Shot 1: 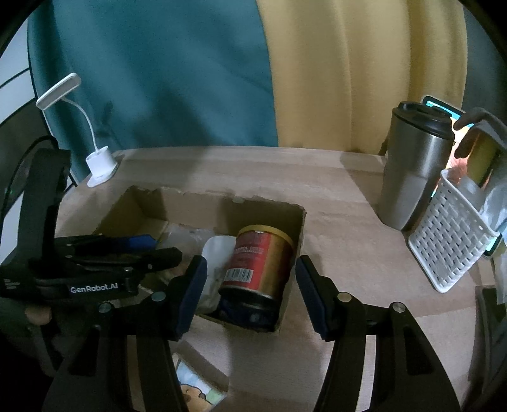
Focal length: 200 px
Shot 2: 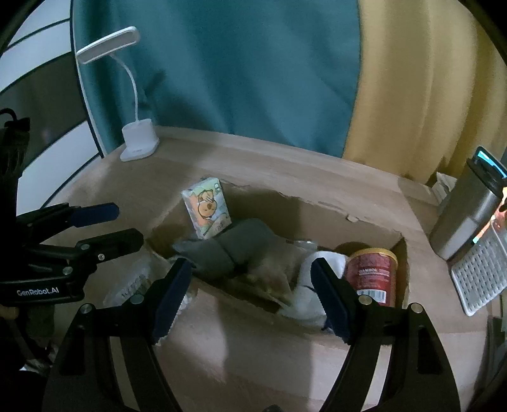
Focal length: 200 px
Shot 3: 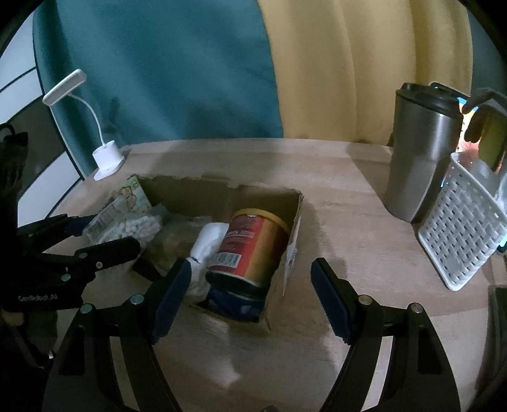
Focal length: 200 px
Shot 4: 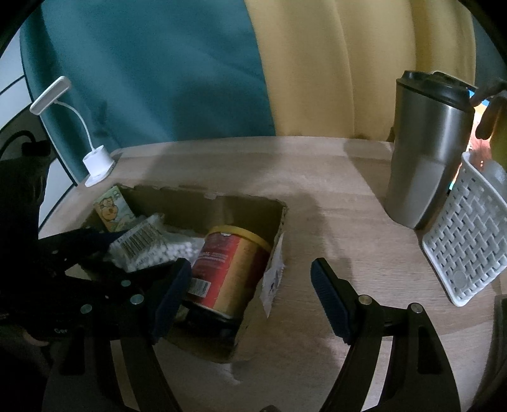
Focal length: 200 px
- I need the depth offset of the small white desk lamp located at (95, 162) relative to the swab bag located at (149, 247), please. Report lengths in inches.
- From the camera, the small white desk lamp located at (95, 162) is more distant than the swab bag located at (149, 247) by 11.0 in.
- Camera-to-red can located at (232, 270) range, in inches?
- The red can located at (232, 270) lies at roughly 4.6 in from the camera.
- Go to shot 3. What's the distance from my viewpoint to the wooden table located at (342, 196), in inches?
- The wooden table located at (342, 196) sits 10.2 in from the camera.
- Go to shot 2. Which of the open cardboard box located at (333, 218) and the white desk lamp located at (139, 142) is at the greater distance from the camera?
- Comparing the white desk lamp located at (139, 142) and the open cardboard box located at (333, 218), the more distant object is the white desk lamp.
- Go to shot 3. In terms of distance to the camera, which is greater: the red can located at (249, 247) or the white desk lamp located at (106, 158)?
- Given the red can located at (249, 247) and the white desk lamp located at (106, 158), the farther one from the lens is the white desk lamp.
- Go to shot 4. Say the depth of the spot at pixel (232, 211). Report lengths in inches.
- The scene depth at the spot at pixel (232, 211) is 7.0 in.
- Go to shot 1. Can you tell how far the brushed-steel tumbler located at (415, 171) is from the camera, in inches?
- Seen from the camera, the brushed-steel tumbler located at (415, 171) lies at a depth of 6.3 in.
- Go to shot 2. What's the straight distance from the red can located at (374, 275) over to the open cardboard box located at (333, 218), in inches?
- The 3D distance between the red can located at (374, 275) and the open cardboard box located at (333, 218) comes to 3.1 in.
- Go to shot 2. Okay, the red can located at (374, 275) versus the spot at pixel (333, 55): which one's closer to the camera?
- Looking at the red can located at (374, 275) and the spot at pixel (333, 55), the camera sits closer to the red can located at (374, 275).
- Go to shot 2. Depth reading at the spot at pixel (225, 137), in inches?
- The distance from the camera to the spot at pixel (225, 137) is 19.1 in.
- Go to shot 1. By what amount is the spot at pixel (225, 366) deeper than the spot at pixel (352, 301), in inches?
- How much farther the spot at pixel (225, 366) is than the spot at pixel (352, 301) from the camera: 2.9 in.
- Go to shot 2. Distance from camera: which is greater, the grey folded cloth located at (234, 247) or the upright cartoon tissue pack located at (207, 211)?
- For the grey folded cloth located at (234, 247) versus the upright cartoon tissue pack located at (207, 211), the deeper object is the upright cartoon tissue pack.
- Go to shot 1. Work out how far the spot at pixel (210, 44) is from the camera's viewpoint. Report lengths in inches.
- Looking through the camera, the spot at pixel (210, 44) is about 10.9 in away.
